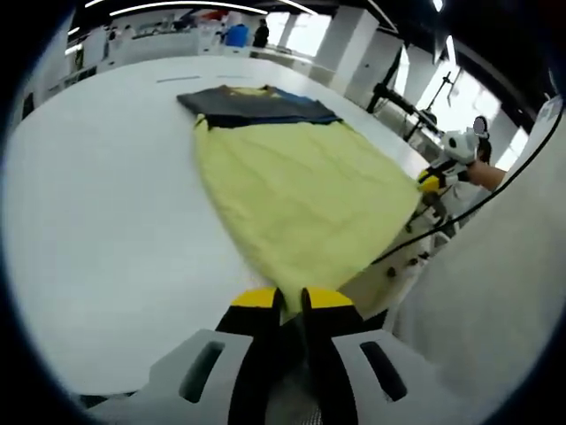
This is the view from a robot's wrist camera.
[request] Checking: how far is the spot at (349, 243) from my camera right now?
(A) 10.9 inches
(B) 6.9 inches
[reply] B
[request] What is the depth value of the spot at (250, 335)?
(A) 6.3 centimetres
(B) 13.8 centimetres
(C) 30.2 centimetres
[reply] A
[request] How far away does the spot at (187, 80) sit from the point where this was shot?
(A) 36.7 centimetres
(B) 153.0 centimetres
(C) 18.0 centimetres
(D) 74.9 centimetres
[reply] A
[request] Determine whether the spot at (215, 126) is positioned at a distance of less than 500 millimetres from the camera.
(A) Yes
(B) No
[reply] A
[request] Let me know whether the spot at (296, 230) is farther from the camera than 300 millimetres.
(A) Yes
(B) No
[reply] B
